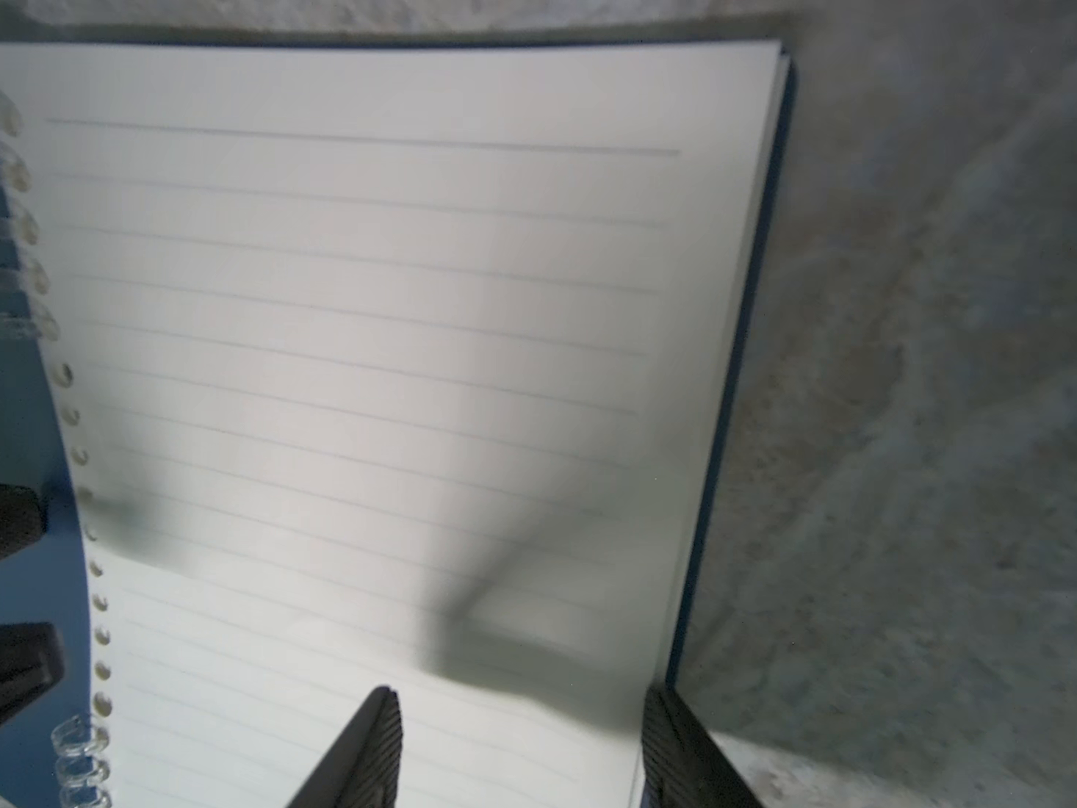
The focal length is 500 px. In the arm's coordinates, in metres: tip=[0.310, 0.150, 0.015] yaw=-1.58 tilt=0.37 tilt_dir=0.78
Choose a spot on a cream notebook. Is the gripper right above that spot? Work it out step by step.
Cream notebook: pixel (383, 276)
Spot straight below the gripper: (527, 668)
Offset right in the picture ≈ -0.028 m
Offset up in the picture ≈ 0.077 m
Picture right, in the arm's axes = (cos(yaw), sin(yaw)) = (cos(-1.58), sin(-1.58)) = (-0.009, -1.000)
Picture up, in the arm's axes = (-sin(yaw), cos(yaw)) = (1.000, -0.009)
Move = offset right · picture right + offset up · picture up = -0.028 · (-0.009, -1.000) + 0.077 · (1.000, -0.009) = (0.077, 0.027) m
New position = tip + move = (0.310, 0.150) + (0.077, 0.027) = (0.387, 0.177) m
Length of the move = √(0.077² + 0.027²) = 0.082 m
Lined up (within 0.02 m)? 0.082 ≥ 0.02, so no
